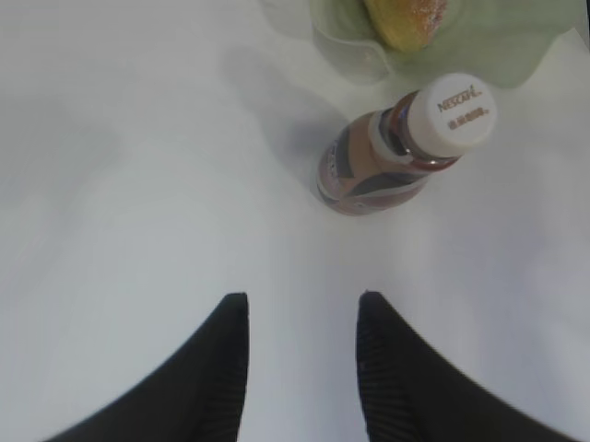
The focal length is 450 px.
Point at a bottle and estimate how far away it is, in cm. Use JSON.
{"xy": [382, 160], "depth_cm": 22.8}
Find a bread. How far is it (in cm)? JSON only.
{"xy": [407, 23], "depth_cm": 31.2}
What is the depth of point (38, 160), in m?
0.31
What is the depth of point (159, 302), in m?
0.31
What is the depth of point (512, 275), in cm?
35.8
